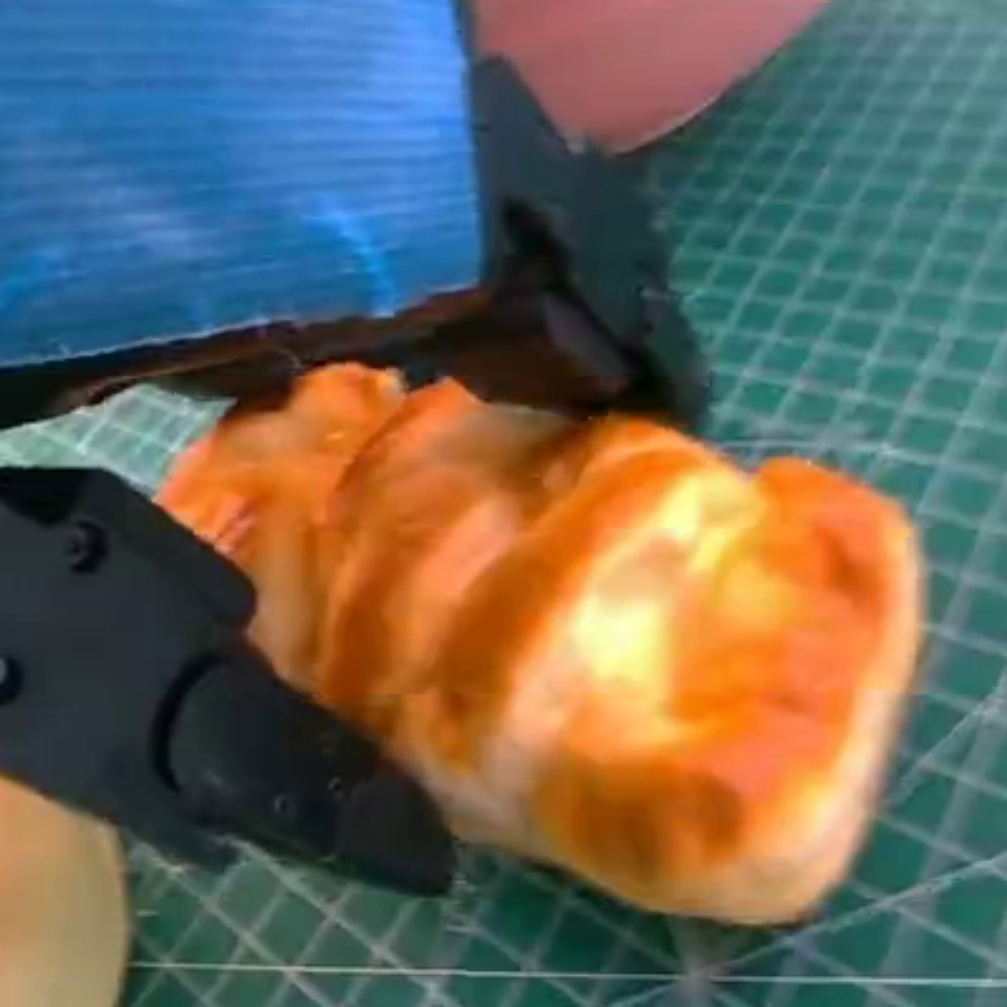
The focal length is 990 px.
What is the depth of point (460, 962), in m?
0.133
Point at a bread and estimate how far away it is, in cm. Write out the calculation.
Pixel: (632, 647)
Edges: (471, 837), (580, 422)
Size in the image = √((580 − 471)² + (837 − 422)²) = 429 px
True size ≈ 5.2 cm
Distance from the camera = focal length × true size ÷ size in the image = 990 × 5.2 ÷ 429 = 12.0 cm
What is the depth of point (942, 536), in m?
0.149
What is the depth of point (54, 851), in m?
0.139
